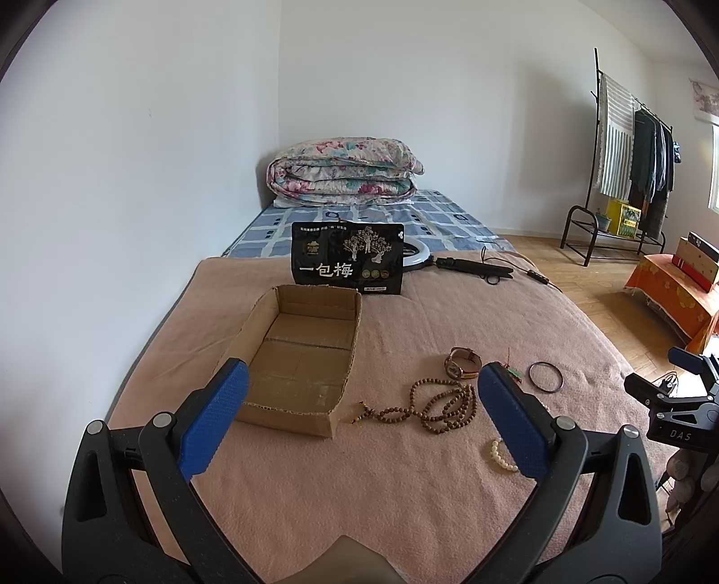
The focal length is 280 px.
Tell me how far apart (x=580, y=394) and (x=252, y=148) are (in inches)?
53.97

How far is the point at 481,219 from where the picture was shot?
74.26 inches

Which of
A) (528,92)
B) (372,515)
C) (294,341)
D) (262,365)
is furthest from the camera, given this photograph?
(528,92)

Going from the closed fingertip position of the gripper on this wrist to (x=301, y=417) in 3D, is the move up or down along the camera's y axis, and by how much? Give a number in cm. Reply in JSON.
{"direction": "down", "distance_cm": 11.1}

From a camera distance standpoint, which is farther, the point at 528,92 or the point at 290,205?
the point at 528,92

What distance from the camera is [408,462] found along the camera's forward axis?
0.277m

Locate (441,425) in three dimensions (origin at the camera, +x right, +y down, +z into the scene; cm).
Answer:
(10.6, 18.6, 31.8)

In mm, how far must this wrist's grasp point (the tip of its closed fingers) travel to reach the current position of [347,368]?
293

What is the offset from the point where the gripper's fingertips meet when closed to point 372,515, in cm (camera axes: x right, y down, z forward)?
(1.3, 21.2, 8.8)

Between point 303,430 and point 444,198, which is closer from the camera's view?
point 303,430

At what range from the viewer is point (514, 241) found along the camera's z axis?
6.021ft

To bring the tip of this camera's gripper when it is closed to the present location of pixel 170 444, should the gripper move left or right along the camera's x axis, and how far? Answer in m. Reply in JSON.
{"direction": "left", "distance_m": 0.057}

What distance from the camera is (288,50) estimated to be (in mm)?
1225

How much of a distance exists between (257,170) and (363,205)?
540 millimetres

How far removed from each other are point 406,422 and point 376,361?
11.9 centimetres

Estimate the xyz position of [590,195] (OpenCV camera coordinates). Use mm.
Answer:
(1715, -661, 1461)

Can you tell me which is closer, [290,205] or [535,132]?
[290,205]

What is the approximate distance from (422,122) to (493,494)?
6.044ft

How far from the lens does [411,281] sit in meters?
0.647

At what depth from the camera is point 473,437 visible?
0.298 metres

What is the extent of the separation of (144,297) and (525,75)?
7.937 feet

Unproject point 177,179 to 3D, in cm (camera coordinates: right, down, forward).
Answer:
(-44.9, -25.6, 53.6)

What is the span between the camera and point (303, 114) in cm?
146.0

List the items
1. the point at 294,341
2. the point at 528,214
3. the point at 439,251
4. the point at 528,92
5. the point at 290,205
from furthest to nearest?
the point at 528,214 > the point at 528,92 > the point at 290,205 > the point at 439,251 > the point at 294,341

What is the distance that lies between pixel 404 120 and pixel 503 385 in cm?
180.2

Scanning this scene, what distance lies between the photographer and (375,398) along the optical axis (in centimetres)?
36.2

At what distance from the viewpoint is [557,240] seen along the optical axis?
75.54 inches
